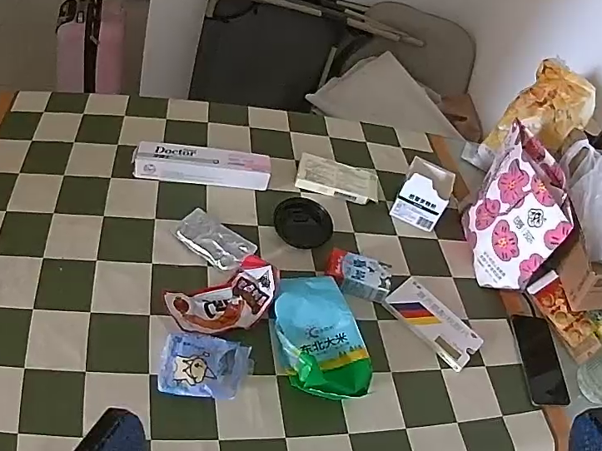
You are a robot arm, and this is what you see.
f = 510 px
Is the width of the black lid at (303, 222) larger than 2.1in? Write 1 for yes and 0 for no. 1
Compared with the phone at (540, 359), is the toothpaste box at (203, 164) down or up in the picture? Up
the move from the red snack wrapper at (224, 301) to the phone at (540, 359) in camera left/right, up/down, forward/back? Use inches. 17.7in to the right; 4.0in down; 4.8in forward
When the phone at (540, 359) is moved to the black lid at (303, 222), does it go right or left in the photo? Left
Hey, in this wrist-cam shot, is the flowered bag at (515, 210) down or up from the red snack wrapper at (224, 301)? Up
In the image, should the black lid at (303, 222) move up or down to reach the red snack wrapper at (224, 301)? Down
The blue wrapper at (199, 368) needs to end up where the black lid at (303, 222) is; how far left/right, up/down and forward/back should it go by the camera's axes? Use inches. 3.6in to the right; 6.9in up; 9.0in forward
